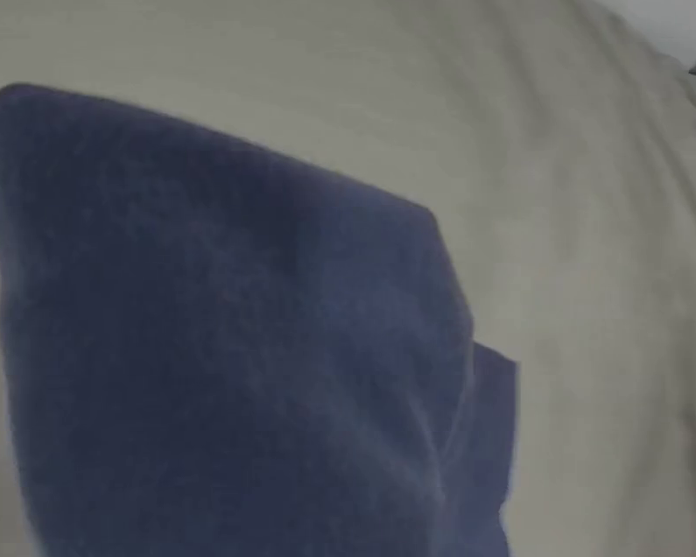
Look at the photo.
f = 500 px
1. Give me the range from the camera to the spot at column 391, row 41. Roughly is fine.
36 cm
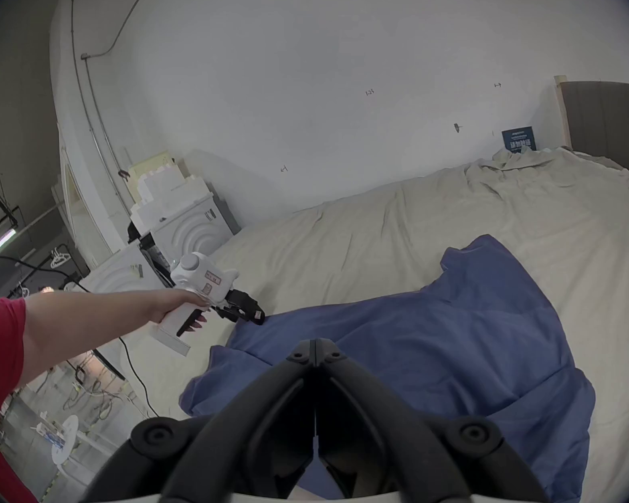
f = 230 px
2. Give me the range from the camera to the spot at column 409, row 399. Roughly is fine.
23 cm
